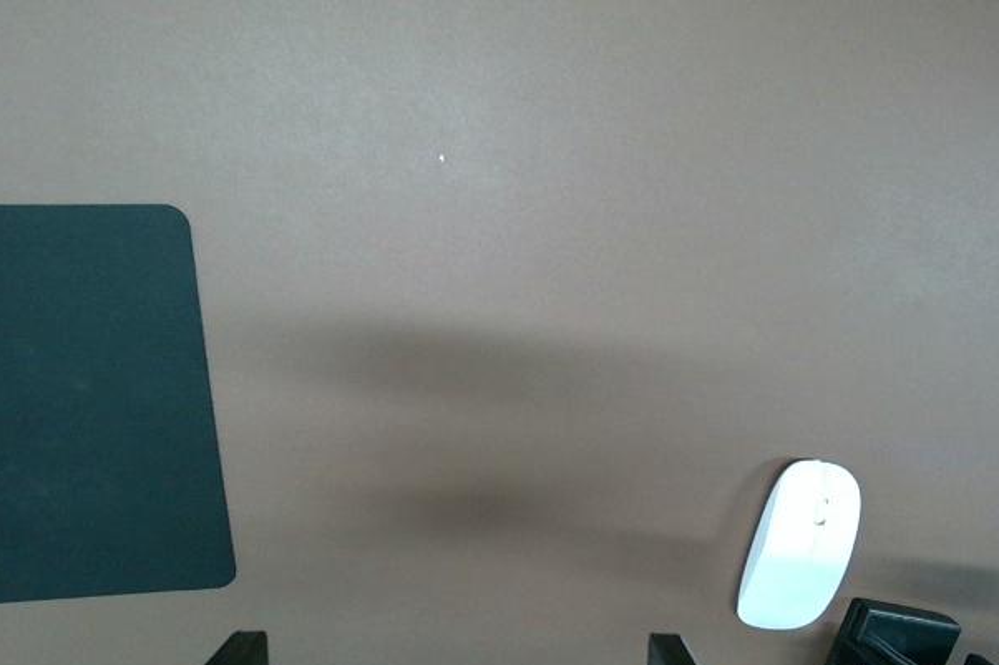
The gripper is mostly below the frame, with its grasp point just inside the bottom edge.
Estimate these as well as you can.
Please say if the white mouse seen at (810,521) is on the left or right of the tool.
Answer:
Right, that's it.
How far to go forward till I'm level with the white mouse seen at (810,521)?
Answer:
About 8.1in, forward only.
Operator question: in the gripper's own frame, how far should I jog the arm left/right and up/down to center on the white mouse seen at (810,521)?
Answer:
You'd move 7.5in to the right and 0.9in down.
